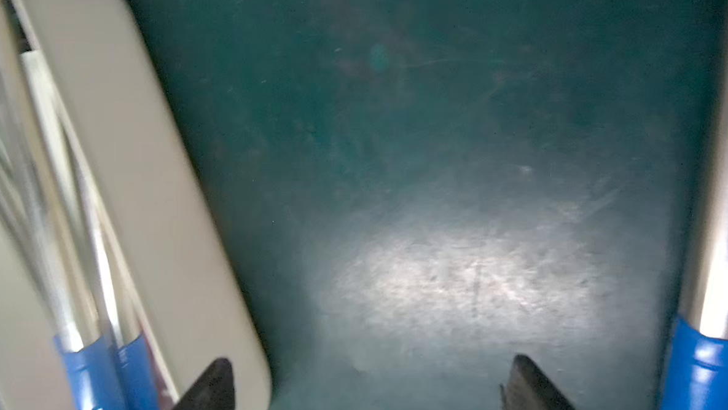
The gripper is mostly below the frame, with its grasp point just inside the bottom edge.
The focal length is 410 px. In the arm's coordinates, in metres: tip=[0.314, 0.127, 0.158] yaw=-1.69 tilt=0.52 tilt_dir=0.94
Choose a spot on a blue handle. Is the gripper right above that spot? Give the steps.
Blue handle: at (708, 362)
Spot straight below the gripper: (486, 195)
Error right in the image ≈ 0.097 m
Error up in the image ≈ -0.048 m
Image right, in the arm's axes = (cos(yaw), sin(yaw)) = (cos(-1.69), sin(-1.69)) = (-0.119, -0.993)
Image up, in the arm's axes = (-sin(yaw), cos(yaw)) = (0.993, -0.119)
Move = error right · image right + error up · image up = 0.097 · (-0.119, -0.993) + (-0.048) · (0.993, -0.119) = (-0.059, -0.091) m
Target = tip + move = (0.314, 0.127) + (-0.059, -0.091) = (0.255, 0.036) m
Distance to move = √((-0.059)² + (-0.091)²) = 0.108 m
Lined up (within 0.02 m)? 0.108 ≥ 0.02, so no
